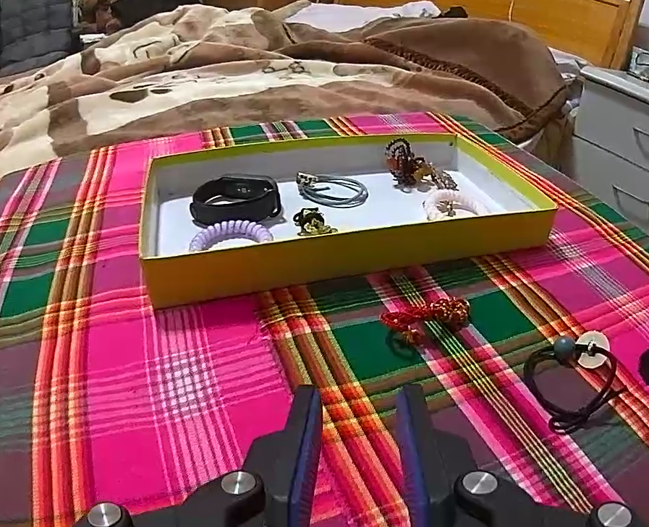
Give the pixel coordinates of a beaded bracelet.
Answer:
(409,164)

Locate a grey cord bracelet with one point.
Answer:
(333, 191)

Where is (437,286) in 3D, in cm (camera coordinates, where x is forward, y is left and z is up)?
(26.6, -6.9, -1.4)

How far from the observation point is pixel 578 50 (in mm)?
1093

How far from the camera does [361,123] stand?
0.513 metres

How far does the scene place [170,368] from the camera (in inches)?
8.10

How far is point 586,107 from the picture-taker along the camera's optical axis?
2.721 ft

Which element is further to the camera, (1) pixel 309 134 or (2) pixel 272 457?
(1) pixel 309 134

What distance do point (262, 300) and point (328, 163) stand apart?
0.176 m

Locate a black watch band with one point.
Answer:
(235, 200)

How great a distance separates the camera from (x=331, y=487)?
0.521ft

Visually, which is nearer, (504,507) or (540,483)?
(504,507)

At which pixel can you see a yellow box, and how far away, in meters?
[347,269], 0.264 meters

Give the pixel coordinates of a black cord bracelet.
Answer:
(575,377)

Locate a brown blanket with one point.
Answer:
(224, 81)

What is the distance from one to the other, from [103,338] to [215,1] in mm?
2607

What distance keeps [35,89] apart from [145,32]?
50.2 centimetres

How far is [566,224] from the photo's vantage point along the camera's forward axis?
33.7 centimetres

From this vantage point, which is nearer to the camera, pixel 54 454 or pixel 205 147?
pixel 54 454

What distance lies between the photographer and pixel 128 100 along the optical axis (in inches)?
29.73

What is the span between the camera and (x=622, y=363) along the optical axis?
211 millimetres

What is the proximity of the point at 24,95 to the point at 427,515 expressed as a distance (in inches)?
46.38

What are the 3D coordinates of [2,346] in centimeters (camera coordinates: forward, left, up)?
(20.6, 18.9, -4.5)
